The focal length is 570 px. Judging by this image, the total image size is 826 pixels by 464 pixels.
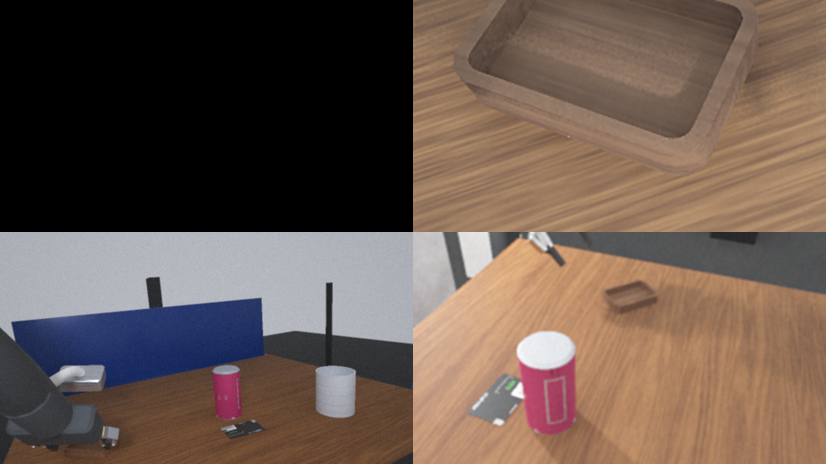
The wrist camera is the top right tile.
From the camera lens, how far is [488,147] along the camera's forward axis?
21.0 centimetres

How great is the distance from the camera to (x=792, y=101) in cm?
19.4

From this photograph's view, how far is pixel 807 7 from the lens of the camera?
0.693ft

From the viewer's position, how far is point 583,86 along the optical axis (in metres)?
0.211

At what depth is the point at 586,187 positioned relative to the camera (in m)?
0.195

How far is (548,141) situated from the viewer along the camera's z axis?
20.6cm

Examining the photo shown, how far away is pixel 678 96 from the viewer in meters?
0.201

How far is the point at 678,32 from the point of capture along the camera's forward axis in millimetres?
214
